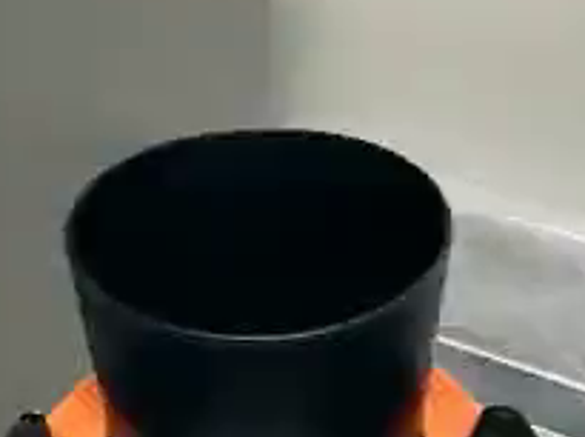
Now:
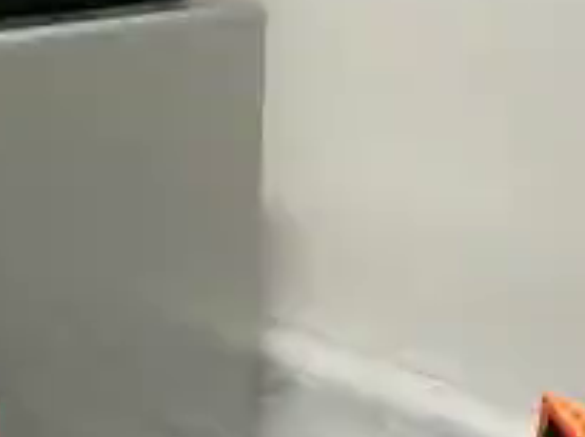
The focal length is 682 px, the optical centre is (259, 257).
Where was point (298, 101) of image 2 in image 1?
out of view
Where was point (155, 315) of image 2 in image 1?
[142, 33]
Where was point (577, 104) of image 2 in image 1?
out of view
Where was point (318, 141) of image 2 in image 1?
out of view
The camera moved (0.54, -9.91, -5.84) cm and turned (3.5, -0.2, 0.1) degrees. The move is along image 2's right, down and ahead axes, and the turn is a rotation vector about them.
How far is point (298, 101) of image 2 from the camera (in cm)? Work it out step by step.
In image 1: out of view, so can't triangulate
Estimated depth ≈ 43.0 cm
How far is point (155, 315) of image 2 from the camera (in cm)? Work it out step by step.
In image 1: (142, 33)
Lens distortion: small
Corrected for the turn = (142, 33) rotated by (-3.5, 0.2, -0.1) degrees = (146, 79)
Disparity in y = 79 - 315 = -236 px
Pixels from centre = 79 - 257 = -178 px
Depth = (focal length × move down - pixels from centre × move ahead) / disparity = (682 × (-9.91) - (-178) × (-5.84)) / (-236) = (-6758.62 - 1039.52) / (-236) = -7798.14 / (-236) = 33.0 cm
